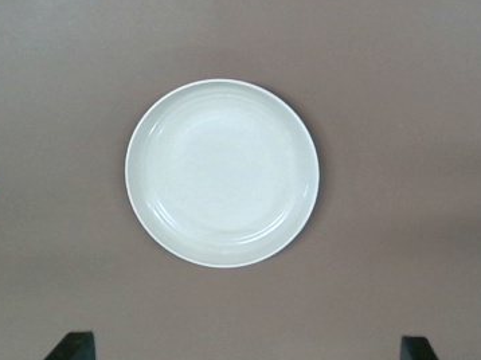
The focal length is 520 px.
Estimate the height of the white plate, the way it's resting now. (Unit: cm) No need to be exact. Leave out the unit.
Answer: 2
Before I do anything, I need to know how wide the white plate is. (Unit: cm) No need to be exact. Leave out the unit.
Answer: 20
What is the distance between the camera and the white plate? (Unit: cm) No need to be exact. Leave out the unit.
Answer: 55
